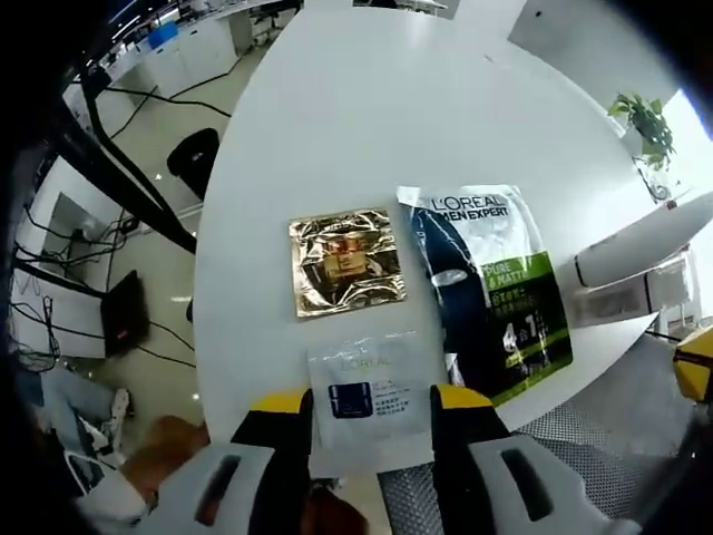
Q1. Estimate depth: the point at column 396, row 392.
A1. About 124 mm.

Q2. Estimate depth: the point at column 559, row 337.
A2. About 136 mm.

Q3. Estimate depth: the point at column 413, row 161.
A3. About 164 mm.

Q4. Estimate depth: the point at column 397, row 171.
A4. About 160 mm.

